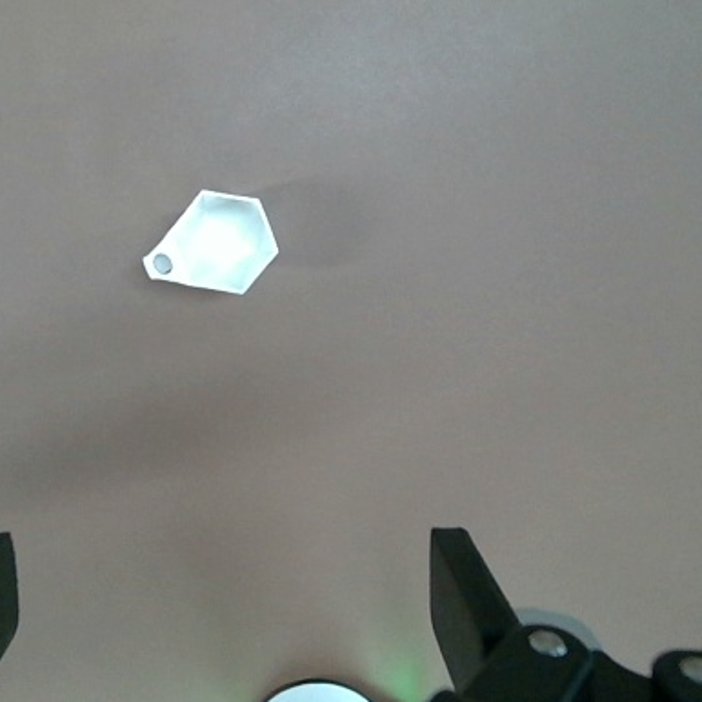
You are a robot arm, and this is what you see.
**Say the depth of the cup at (215, 242).
[A] 309 millimeters [B] 646 millimeters**
B

**open gripper how much for the cup at (215, 242)?
[A] 104 millimeters [B] 60 millimeters [C] 34 millimeters [D] 180 millimeters**
A

